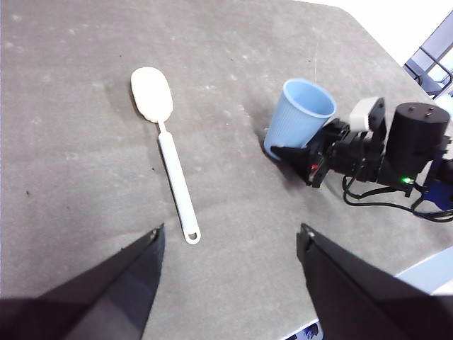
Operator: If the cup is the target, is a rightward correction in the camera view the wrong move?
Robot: No
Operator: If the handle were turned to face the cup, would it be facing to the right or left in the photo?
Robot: Right
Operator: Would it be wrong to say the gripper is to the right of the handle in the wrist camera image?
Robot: No
